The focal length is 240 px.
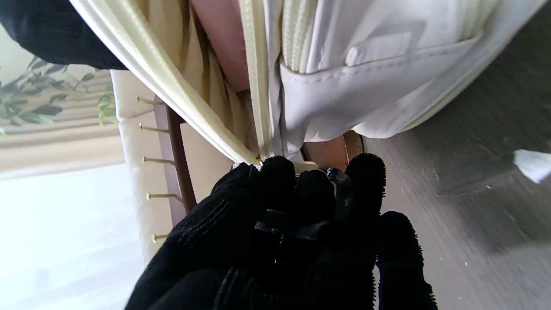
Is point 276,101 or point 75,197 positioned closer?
point 276,101

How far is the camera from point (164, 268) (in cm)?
7.0

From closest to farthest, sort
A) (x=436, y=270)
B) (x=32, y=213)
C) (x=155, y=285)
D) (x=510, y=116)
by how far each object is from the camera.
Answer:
(x=155, y=285) < (x=510, y=116) < (x=436, y=270) < (x=32, y=213)

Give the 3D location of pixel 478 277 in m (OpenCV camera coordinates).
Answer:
(0.103, 0.062, 0.119)

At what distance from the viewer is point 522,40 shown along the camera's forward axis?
8.2cm

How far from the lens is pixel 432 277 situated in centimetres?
15.0

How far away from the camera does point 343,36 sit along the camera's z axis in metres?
0.069

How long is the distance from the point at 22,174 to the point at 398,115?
67.1 centimetres

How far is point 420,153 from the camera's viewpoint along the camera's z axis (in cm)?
13.5

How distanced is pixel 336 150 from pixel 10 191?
0.634 meters

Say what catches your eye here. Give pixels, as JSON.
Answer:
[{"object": "zip", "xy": [254, 85]}]

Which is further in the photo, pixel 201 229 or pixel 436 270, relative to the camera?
pixel 436 270

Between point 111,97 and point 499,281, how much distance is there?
759mm

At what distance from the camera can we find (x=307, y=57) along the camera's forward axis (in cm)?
7.1

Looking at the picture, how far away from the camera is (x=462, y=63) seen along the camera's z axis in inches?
3.30

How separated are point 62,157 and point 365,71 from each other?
639 mm

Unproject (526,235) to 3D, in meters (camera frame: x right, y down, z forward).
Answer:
(0.100, 0.032, 0.094)

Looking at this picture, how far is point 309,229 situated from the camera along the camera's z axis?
104 mm
